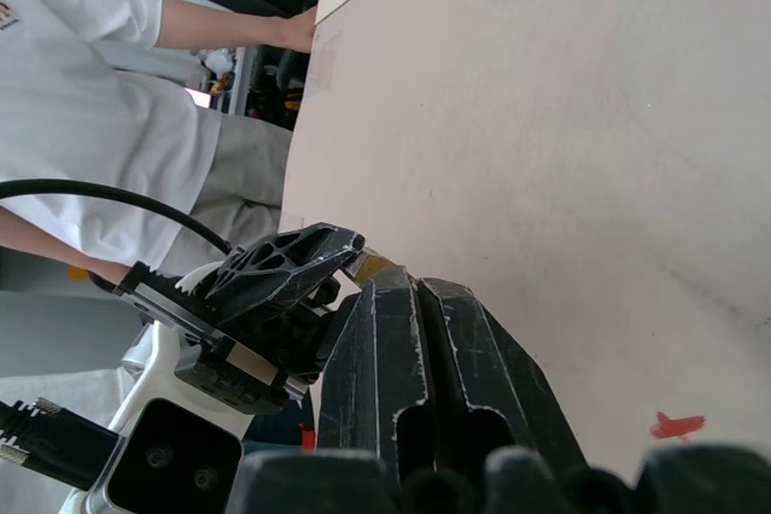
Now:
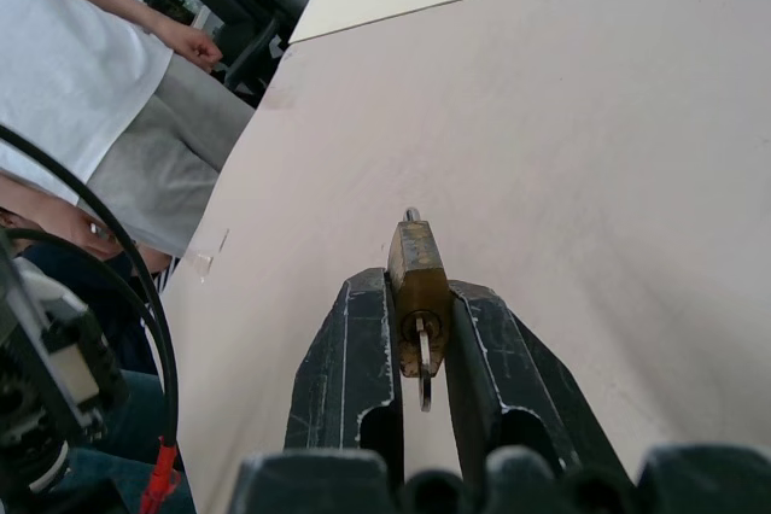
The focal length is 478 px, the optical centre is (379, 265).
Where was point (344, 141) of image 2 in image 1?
[381, 105]
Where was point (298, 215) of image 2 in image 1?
[358, 187]
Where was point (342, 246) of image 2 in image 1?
[400, 205]
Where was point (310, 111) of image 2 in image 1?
[347, 85]
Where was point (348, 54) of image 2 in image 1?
[366, 18]
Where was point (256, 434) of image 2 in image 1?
hidden
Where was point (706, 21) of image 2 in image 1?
out of view
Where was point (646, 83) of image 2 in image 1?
out of view
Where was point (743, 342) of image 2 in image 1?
out of view
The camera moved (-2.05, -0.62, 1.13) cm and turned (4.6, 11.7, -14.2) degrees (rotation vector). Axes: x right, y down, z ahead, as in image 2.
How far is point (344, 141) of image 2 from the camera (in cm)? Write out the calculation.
Same point in image 1: (381, 105)
Lens distortion: small
Without the rotation = (381, 105) rotated by (-4.6, -11.7, 14.2) degrees = (319, 138)
Shift in x = 319 - 344 = -25 px
Pixels from centre = 319 - 379 = -60 px
Depth = (focal length * move right - pixels from centre * move ahead) / shift = (478 * (-2.05) - (-60) * 1.13) / (-25) = (-979.9 - (-67.8)) / (-25) = -912.1 / (-25) = 36.5 cm
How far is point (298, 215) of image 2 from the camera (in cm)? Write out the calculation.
Same point in image 1: (358, 187)
Lens distortion: small
Without the rotation = (358, 187) rotated by (-4.6, -11.7, 14.2) degrees = (275, 209)
Shift in x = 275 - 298 = -23 px
Pixels from centre = 275 - 379 = -104 px
Depth = (focal length * move right - pixels from centre * move ahead) / shift = (478 * (-2.05) - (-104) * 1.13) / (-23) = (-979.9 - (-117.52)) / (-23) = -862.38 / (-23) = 37.5 cm
